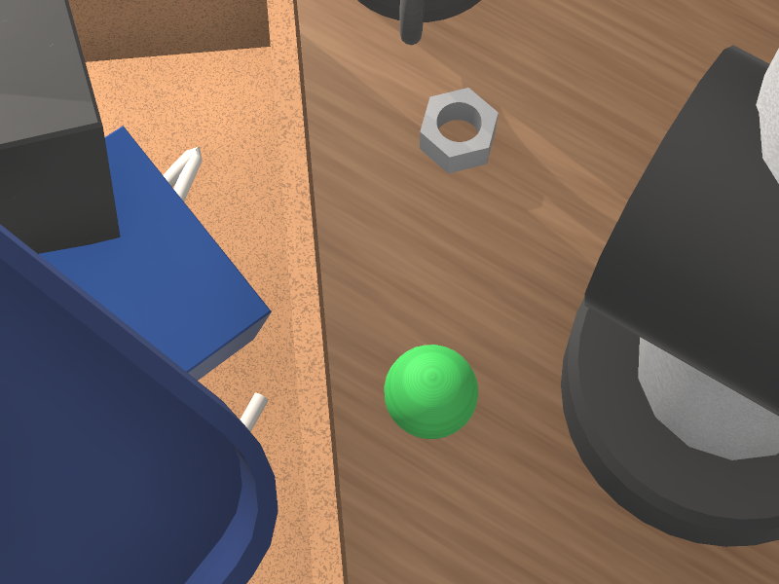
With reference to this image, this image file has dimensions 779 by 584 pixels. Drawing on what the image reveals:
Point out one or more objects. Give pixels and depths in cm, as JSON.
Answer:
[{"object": "nut", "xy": [461, 110], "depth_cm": 73.1}]

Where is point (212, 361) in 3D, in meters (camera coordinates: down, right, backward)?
(0.029, -0.074, -0.663)

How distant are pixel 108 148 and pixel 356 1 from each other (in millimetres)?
167

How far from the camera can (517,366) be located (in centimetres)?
69.4

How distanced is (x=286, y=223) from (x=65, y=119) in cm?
12.4

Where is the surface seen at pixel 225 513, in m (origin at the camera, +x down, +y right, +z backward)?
(0.081, -0.060, -0.579)

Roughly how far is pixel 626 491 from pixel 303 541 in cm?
13.6

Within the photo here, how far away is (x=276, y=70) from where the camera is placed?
0.498 m

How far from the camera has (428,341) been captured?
69.9 cm

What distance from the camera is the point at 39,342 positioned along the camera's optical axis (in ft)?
1.839

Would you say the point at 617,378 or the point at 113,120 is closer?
the point at 617,378

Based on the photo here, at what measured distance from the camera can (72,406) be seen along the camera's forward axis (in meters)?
0.564

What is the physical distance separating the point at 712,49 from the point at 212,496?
1.113 feet

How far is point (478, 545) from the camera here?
664 millimetres

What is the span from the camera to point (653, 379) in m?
0.633

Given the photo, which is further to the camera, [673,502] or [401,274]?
[401,274]

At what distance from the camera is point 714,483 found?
639 mm

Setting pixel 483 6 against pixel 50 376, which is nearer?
pixel 50 376
